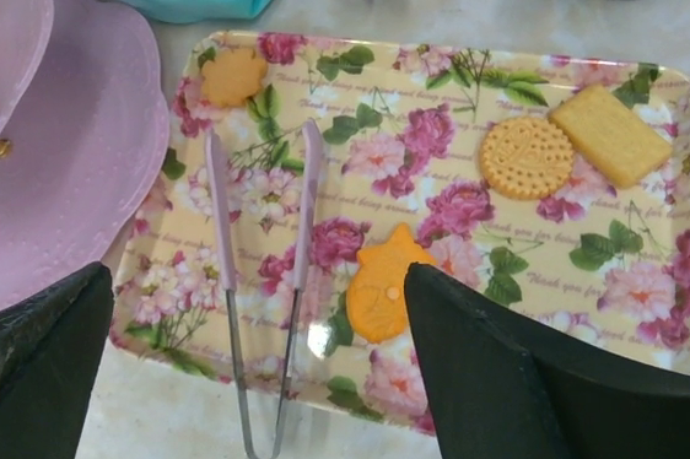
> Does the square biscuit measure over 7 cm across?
No.
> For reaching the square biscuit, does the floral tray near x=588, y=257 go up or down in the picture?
up
